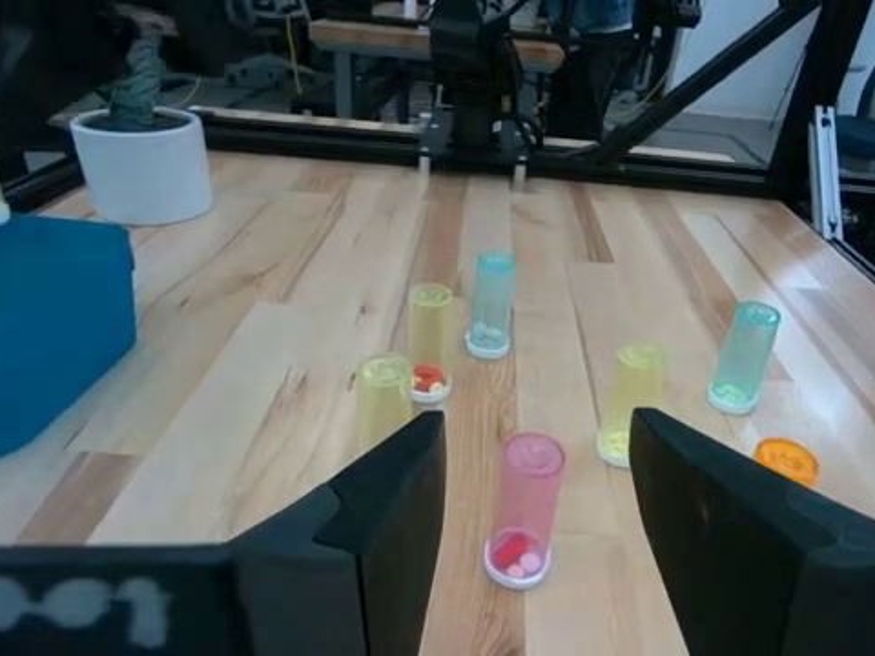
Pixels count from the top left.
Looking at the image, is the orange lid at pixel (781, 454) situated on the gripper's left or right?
right
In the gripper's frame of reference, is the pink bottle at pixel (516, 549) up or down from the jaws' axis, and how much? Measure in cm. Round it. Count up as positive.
-10
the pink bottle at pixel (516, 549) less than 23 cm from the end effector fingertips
yes
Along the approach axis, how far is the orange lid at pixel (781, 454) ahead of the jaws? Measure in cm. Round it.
10
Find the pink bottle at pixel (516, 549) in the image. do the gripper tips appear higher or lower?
higher
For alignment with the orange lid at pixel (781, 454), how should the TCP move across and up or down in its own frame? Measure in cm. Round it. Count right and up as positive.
(10, -6)
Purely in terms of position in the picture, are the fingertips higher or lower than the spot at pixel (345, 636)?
higher
